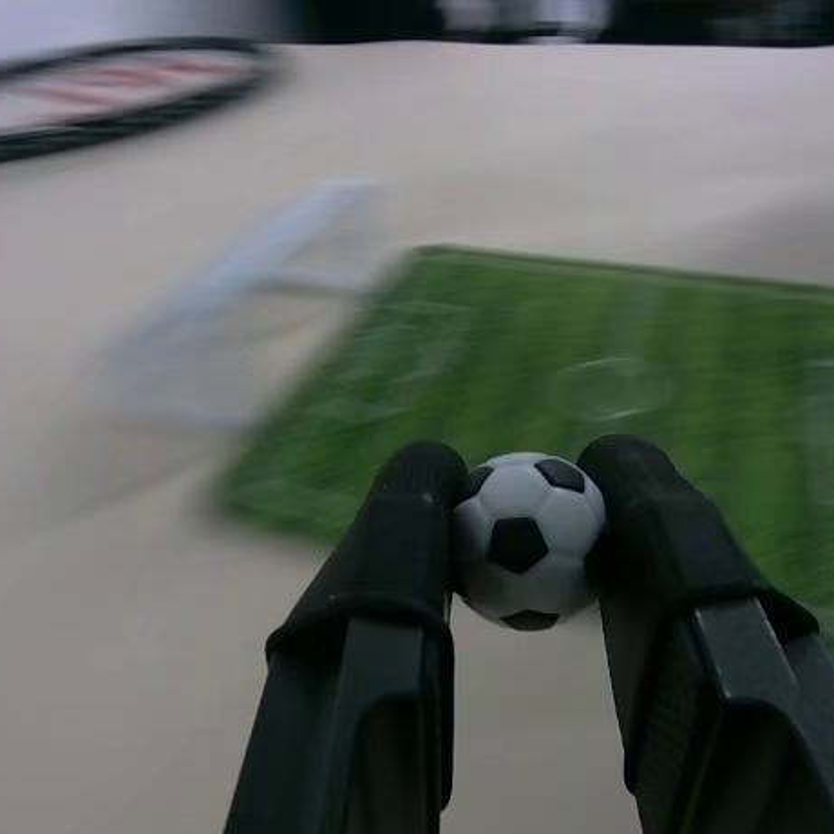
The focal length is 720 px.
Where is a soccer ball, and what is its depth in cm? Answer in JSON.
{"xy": [532, 514], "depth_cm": 8.1}
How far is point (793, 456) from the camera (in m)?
0.219
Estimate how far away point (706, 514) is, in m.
0.075
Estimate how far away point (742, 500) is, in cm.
20.6
